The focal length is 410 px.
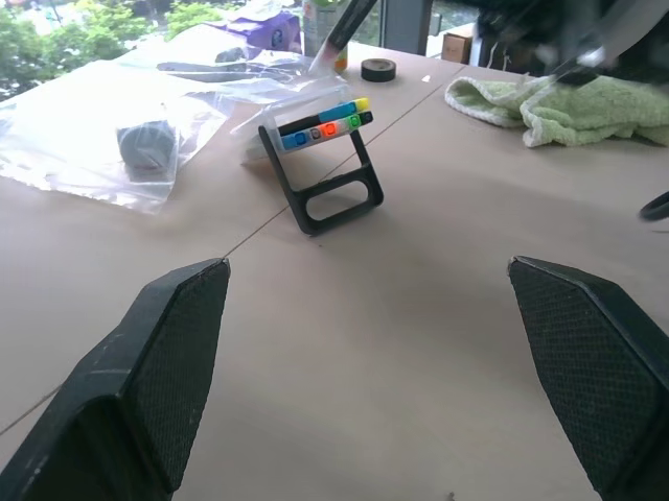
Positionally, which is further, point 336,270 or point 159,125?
point 159,125

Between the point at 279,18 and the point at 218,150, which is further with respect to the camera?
the point at 279,18

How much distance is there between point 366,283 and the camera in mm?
291

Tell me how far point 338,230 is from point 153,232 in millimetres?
152

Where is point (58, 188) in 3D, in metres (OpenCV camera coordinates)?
(-0.262, -0.061, 0.379)

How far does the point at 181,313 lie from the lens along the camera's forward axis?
72 mm

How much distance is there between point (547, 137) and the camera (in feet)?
1.44

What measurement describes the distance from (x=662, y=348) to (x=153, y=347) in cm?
7.7

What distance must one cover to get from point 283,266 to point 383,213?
0.347 feet

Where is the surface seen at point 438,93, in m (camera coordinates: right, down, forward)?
(0.147, -0.229, 0.582)

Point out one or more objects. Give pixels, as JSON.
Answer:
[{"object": "clear crinkled plastic bag", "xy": [95, 125]}]

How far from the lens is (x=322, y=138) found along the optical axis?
1.083ft

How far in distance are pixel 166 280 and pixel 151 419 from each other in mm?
28

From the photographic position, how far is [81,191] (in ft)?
1.23

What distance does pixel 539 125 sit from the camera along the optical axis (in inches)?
17.15

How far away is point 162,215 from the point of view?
13.76 inches

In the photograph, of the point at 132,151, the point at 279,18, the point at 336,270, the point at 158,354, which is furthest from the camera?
the point at 279,18

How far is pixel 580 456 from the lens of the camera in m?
0.07
